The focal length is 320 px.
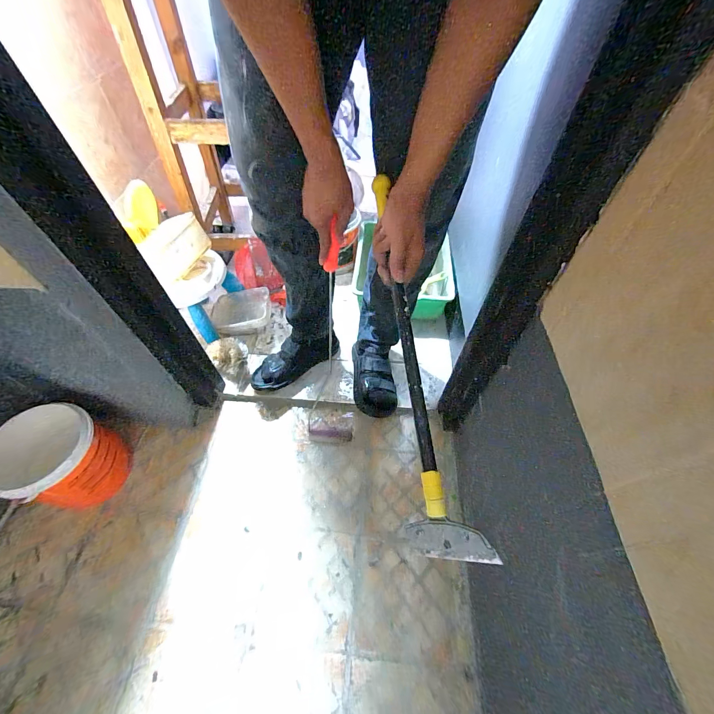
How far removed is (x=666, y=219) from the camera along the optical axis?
0.256 metres

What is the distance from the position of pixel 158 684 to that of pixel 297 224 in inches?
35.65

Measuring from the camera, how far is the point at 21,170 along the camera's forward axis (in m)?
0.390

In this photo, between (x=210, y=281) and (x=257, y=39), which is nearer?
(x=257, y=39)

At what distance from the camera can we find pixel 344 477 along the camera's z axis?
2.644ft

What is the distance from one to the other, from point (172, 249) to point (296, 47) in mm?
556

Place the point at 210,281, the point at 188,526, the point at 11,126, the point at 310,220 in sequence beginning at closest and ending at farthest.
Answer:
1. the point at 11,126
2. the point at 310,220
3. the point at 188,526
4. the point at 210,281

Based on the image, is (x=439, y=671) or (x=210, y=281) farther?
(x=210, y=281)

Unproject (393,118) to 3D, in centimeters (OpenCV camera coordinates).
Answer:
(5.0, -32.5, 43.2)

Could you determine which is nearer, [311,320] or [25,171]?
[25,171]

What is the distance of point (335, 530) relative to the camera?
0.736 meters

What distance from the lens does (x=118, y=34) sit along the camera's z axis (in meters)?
0.673

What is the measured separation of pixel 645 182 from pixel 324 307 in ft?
2.047

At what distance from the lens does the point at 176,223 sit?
90.6 cm

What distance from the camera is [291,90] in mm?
429

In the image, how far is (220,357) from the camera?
914mm

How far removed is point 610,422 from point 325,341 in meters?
0.641

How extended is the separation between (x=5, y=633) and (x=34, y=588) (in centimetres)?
7.4

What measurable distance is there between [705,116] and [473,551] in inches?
17.37

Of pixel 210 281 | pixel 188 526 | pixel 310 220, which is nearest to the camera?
pixel 310 220

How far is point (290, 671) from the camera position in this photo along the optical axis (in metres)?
0.603

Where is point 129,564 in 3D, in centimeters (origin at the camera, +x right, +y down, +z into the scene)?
(-50.6, 46.3, 70.4)

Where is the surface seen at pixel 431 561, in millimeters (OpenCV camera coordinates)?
(163, 448, 691)
